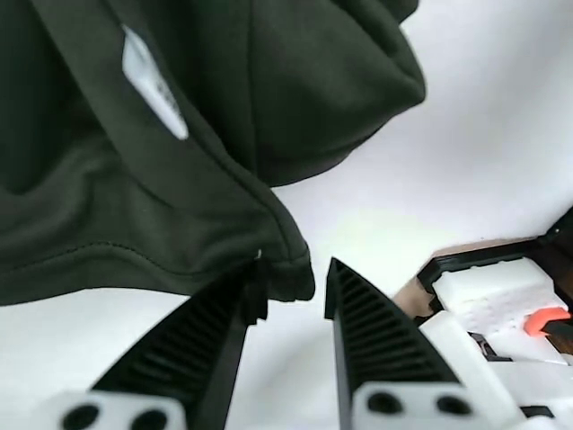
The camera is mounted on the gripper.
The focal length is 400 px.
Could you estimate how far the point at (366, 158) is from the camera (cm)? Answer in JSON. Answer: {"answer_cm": 15.2}
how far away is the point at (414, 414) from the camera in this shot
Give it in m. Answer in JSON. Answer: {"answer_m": 0.072}
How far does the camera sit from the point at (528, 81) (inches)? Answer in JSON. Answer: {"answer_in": 5.9}
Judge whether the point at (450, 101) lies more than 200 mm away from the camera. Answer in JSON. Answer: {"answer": false}
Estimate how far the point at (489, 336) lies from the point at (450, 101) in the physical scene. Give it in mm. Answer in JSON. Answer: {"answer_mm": 140}
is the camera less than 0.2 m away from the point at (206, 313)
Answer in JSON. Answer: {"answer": true}
